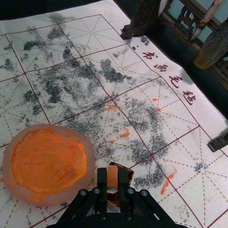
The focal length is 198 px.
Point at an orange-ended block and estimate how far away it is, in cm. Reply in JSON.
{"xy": [113, 176], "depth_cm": 15.2}
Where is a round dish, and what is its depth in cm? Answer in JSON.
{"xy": [48, 162], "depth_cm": 21.5}
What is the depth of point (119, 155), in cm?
25.2
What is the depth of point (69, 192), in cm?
20.6
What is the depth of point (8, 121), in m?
0.259
